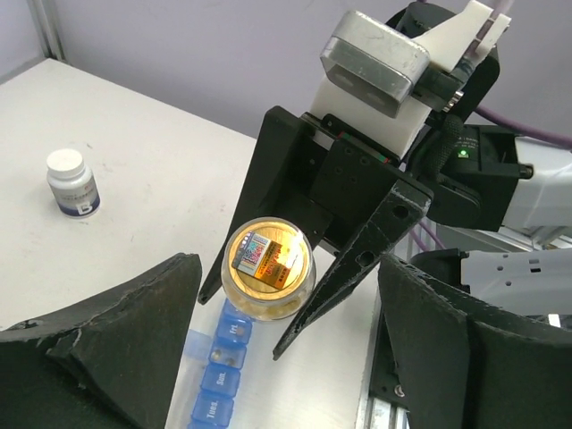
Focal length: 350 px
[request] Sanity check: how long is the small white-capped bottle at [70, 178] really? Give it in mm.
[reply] 91 mm.
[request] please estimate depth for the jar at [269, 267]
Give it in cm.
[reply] 16.2 cm.
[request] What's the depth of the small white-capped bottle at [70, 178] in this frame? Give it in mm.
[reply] 419 mm.
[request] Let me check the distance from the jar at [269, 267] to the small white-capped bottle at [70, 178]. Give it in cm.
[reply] 36.8 cm.
